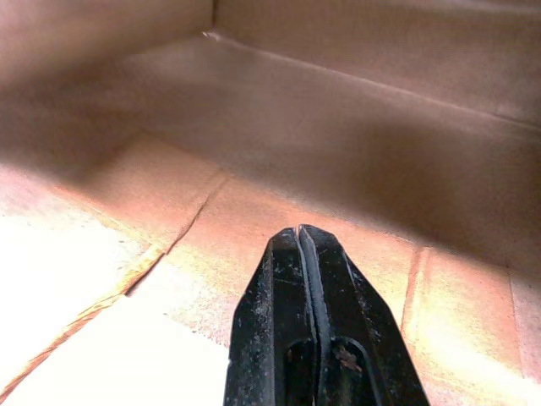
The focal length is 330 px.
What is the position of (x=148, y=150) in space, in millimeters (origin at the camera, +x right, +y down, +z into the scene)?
(-61, -27, 173)

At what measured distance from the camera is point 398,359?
0.06 metres

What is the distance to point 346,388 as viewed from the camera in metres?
0.06

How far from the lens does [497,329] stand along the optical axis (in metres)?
0.12

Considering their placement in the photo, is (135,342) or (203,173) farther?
(203,173)

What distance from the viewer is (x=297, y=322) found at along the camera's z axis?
62mm

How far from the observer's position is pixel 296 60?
28.0cm

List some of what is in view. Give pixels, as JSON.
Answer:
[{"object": "paper floor", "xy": [381, 152]}]

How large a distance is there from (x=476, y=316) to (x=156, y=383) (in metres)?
0.11

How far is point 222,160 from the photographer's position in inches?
6.98

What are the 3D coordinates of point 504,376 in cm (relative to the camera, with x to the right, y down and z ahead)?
(7.7, 5.6, 10.7)

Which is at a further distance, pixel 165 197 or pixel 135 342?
pixel 165 197

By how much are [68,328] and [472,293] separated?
0.478 feet

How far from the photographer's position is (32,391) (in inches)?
3.51

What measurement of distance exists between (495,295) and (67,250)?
0.17 m

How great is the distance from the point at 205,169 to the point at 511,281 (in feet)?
0.48

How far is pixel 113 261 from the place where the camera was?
0.12 metres

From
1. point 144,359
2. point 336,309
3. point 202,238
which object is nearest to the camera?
point 336,309
